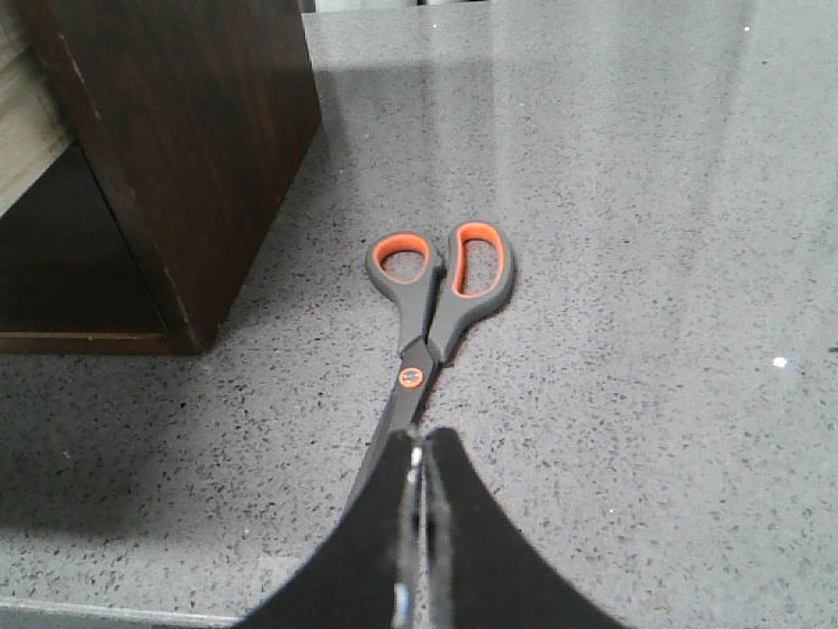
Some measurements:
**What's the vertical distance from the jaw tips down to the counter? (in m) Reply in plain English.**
I'd estimate 0.120 metres.

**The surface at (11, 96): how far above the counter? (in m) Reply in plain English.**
It's 0.144 metres up.

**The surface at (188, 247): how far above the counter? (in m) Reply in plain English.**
Its height is 0.054 metres.

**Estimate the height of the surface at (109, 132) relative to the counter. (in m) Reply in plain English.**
It's 0.121 metres up.

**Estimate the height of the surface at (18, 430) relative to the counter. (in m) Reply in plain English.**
It's 0.000 metres up.

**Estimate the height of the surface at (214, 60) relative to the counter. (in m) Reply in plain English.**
Its height is 0.109 metres.

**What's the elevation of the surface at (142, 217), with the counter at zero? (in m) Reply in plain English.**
Its height is 0.084 metres.

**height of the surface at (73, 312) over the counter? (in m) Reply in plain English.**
It's 0.031 metres up.

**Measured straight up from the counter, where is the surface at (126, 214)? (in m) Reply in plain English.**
Its height is 0.086 metres.

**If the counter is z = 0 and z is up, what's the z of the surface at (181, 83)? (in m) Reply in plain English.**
Its height is 0.114 metres.

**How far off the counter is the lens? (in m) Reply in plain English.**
The camera is at 0.221 metres.

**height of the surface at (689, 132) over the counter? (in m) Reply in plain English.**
Its height is 0.000 metres.

